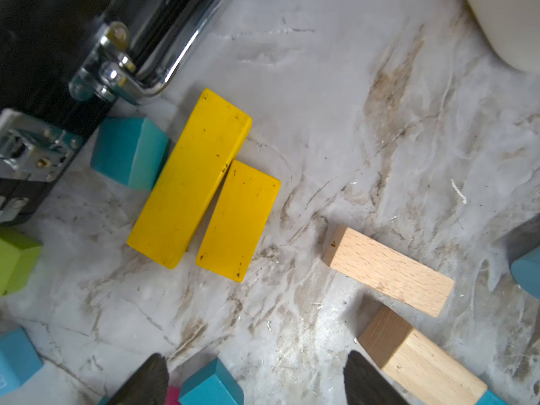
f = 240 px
The teal cube at pixel [210, 397] has a depth from the camera of 14.6 centimetres.
The straight-line distance between the gripper tips and the yellow building block at pixel [217, 127] is 10.6 centimetres.
The side of the gripper that the teal cube at pixel [210, 397] is on is the left.
